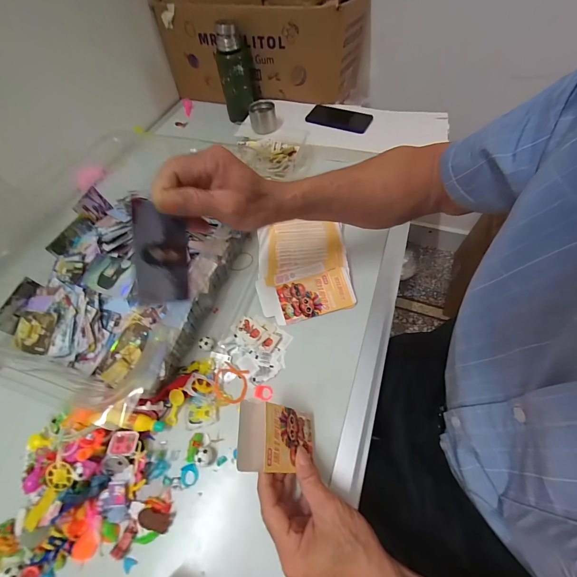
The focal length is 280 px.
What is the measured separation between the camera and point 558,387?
0.602ft

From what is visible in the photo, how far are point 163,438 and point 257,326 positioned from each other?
197 millimetres

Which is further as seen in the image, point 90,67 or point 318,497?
point 90,67

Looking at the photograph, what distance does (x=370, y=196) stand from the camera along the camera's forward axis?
33.4cm

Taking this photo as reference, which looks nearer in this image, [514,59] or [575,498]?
[575,498]

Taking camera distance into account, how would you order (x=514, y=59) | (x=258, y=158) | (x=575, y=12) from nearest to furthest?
1. (x=575, y=12)
2. (x=514, y=59)
3. (x=258, y=158)

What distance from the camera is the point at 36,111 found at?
2.824ft

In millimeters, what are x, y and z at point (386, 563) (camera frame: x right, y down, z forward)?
(88, 247, 254)

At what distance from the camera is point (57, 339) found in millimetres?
411

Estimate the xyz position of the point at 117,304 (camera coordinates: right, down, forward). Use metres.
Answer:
(-0.258, 0.024, 0.427)

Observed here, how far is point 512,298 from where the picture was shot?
9.90 inches

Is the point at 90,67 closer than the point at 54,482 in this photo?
No

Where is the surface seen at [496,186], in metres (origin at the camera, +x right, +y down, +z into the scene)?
(0.208, -0.102, 0.283)

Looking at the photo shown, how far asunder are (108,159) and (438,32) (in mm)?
784

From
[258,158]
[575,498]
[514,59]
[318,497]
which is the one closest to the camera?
[575,498]

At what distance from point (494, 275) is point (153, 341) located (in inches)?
15.04

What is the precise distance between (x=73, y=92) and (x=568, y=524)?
4.387ft

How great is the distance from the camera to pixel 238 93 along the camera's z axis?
0.781 meters

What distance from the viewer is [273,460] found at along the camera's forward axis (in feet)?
0.940

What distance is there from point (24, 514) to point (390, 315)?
1.901 feet

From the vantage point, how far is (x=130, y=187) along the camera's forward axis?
83.3 cm

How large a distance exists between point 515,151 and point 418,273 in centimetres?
118.8

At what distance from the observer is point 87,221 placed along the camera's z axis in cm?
53.1
